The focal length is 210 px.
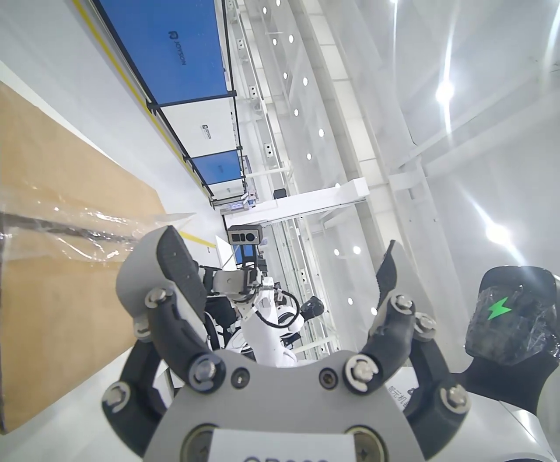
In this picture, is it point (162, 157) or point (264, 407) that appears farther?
point (162, 157)

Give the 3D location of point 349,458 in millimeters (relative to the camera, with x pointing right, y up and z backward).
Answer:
(15, -55, -47)

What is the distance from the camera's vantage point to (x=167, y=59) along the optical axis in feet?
7.182

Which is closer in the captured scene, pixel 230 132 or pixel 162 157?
pixel 162 157

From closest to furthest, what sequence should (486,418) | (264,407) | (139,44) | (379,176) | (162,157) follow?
(264,407) → (486,418) → (139,44) → (162,157) → (379,176)

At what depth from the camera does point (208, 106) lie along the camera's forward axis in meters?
3.023

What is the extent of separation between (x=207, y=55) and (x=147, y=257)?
3.104 m

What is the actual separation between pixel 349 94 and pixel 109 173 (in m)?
6.330

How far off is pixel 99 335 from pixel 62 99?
1810 mm

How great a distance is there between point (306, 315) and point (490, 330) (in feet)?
6.073

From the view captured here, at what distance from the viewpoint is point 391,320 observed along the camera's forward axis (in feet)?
0.240

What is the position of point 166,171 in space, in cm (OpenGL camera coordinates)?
(-173.4, 86.3, -297.6)

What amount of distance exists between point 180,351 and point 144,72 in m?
3.262

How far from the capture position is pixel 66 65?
4.034 feet

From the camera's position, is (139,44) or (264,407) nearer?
(264,407)

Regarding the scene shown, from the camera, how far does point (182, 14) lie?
5.910 feet

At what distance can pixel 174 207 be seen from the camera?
9.935 ft

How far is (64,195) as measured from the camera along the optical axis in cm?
18.0

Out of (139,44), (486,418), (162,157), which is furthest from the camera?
(162,157)

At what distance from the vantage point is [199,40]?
6.856 ft

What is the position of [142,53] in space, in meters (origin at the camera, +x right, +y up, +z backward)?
(-1.503, 1.857, -2.037)

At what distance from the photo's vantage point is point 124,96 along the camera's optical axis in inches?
81.33

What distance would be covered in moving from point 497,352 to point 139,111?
339.5 cm
